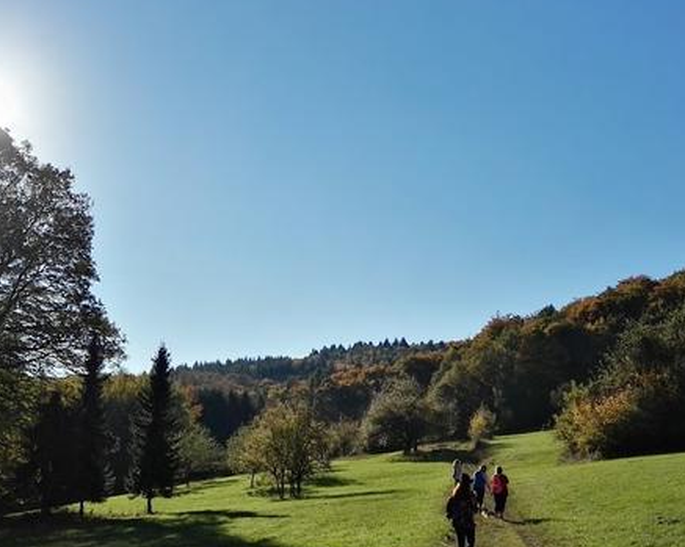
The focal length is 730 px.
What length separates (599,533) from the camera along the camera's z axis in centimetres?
2320

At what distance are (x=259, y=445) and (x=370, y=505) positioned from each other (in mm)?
18938

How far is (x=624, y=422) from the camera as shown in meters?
56.6

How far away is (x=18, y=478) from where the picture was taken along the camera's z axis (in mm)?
46632

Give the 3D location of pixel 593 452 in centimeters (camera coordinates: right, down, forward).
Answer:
(2060, 1468, 5812)

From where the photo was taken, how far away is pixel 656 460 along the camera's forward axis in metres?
46.1

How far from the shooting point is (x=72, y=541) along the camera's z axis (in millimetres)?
32242

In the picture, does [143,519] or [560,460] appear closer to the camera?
[143,519]

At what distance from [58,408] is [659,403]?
44.1 m

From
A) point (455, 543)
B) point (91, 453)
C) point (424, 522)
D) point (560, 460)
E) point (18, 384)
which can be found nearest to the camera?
point (455, 543)

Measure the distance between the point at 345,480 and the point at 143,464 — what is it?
1804cm

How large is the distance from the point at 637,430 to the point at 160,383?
39.5 m

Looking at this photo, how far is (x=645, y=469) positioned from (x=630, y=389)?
714 inches

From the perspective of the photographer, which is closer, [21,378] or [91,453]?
[21,378]

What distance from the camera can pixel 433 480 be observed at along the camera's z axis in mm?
55575

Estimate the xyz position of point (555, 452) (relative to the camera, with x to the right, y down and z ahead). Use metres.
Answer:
(20.18, 16.92, 67.14)

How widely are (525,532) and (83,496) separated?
32300 mm

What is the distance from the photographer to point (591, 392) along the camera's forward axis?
6341cm

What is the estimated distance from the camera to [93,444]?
50.5 m

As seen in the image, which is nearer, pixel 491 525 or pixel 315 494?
pixel 491 525

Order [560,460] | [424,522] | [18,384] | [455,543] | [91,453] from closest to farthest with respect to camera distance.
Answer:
[455,543]
[424,522]
[18,384]
[91,453]
[560,460]

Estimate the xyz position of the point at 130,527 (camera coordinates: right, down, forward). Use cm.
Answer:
(-1098, 1327, 3795)

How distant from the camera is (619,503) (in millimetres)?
28831
